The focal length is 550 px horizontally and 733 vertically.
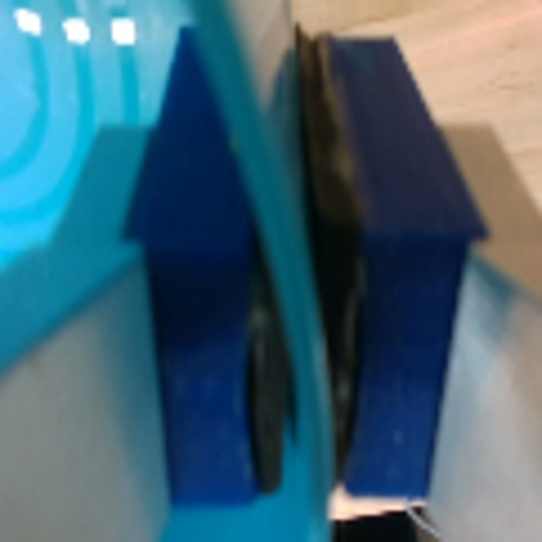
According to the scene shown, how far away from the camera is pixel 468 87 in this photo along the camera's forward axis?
0.43m

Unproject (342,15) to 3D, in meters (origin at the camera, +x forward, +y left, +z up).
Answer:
(0.405, -0.052, 0.140)

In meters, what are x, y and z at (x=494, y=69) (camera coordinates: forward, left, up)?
(0.427, -0.171, 0.116)

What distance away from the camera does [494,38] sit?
41.6 centimetres

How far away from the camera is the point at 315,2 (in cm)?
40.0

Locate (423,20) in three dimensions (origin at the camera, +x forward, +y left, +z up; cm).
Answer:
(40.8, -11.1, 13.8)

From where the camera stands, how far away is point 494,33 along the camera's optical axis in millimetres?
415

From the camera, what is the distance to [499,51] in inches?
16.57

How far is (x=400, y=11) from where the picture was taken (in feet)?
1.33

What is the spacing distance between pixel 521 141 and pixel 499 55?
6.2cm

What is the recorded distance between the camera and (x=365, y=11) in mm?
404

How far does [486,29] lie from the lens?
41.3 centimetres

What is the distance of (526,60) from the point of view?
425mm
